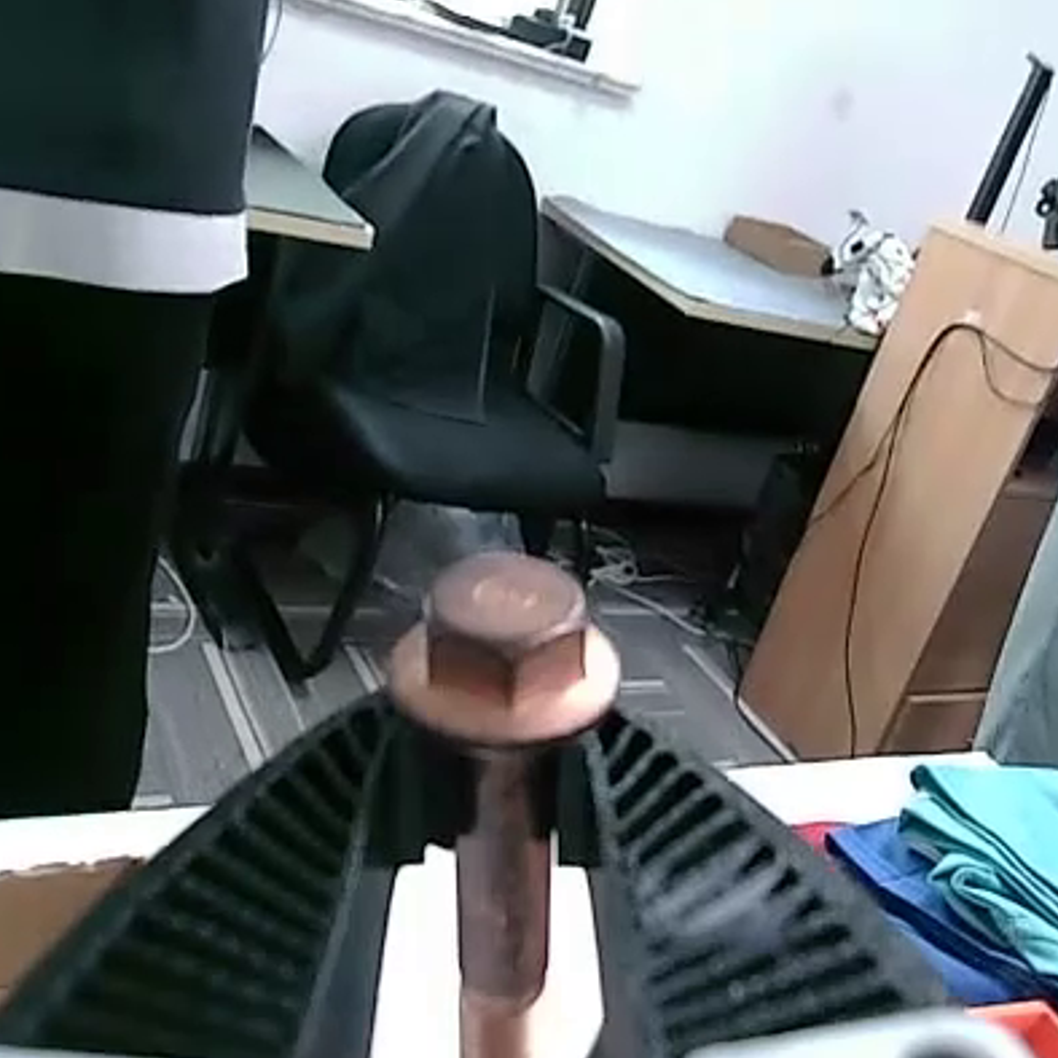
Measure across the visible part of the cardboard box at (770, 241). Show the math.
Actual span ≈ 23.8 cm
Opposite edges: (730, 221), (824, 268)
Apparent span = sqrt((824 - 730)^2 + (268 - 221)^2) = 105 px
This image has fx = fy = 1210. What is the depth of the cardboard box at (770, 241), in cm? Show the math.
Distance from the camera = focal length * actual span / apparent span = 1210 * 23.8 / 105 = 274.3 cm
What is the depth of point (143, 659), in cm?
112.8
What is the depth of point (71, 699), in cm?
107.2
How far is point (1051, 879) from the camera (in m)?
0.562
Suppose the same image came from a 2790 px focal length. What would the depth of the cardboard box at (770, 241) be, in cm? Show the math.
Distance from the camera = focal length * actual span / apparent span = 2790 * 23.8 / 105 = 632.4 cm
